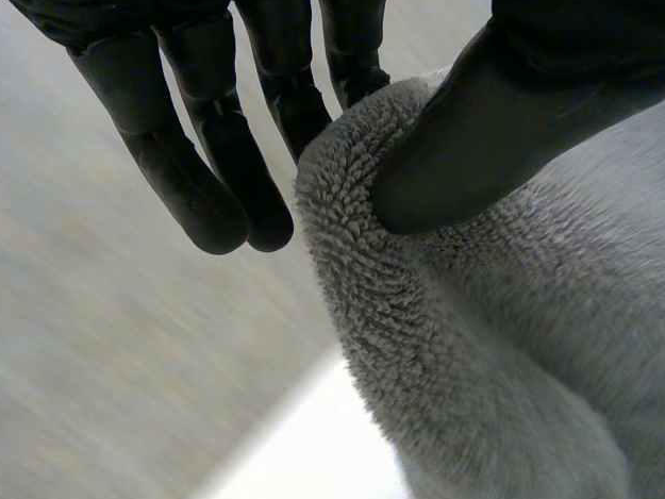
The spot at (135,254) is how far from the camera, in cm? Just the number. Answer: 60.0
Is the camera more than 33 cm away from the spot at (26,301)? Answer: yes
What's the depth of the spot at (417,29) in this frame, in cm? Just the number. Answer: 79.5
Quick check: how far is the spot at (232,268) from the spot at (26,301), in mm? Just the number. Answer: 273
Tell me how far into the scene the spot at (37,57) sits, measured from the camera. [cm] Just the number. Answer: 55.3
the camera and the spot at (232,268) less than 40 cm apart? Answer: no
